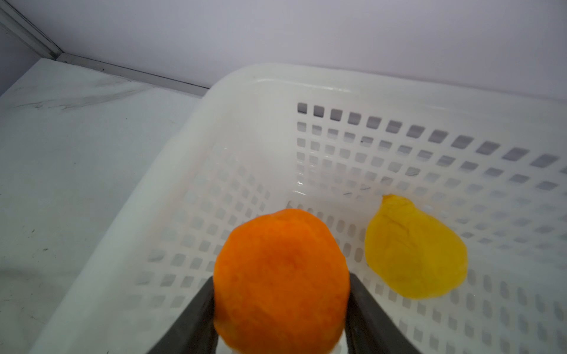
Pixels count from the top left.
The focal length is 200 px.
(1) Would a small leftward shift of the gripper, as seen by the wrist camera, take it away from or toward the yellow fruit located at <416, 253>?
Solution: Away from
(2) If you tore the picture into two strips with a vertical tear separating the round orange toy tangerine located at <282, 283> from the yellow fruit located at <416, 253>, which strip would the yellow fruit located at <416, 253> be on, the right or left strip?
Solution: Right
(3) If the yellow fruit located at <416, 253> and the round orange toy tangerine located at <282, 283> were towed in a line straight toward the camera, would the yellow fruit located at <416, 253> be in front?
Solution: No
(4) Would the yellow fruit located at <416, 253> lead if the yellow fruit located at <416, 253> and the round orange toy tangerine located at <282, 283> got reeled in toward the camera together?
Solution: No
